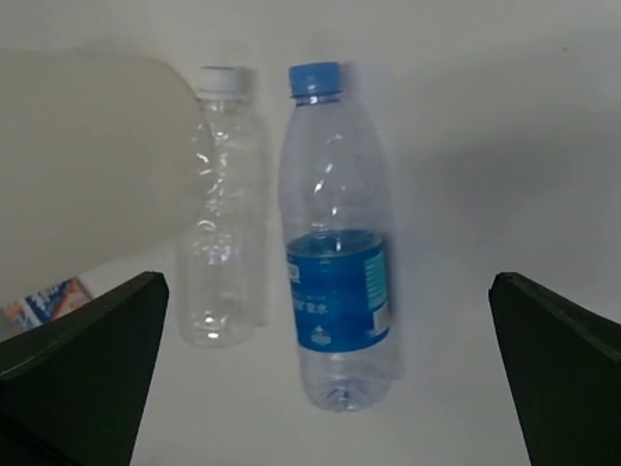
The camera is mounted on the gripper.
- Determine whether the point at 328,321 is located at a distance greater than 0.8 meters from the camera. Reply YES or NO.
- NO.
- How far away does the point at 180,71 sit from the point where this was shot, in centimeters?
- Somewhere near 44.6 centimeters.
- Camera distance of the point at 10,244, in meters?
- It's 0.320 meters away.
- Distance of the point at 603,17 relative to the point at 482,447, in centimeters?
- Roughly 27.7 centimeters.
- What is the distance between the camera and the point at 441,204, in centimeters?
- 34.1 centimeters from the camera.
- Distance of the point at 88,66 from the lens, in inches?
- About 15.2 inches from the camera.
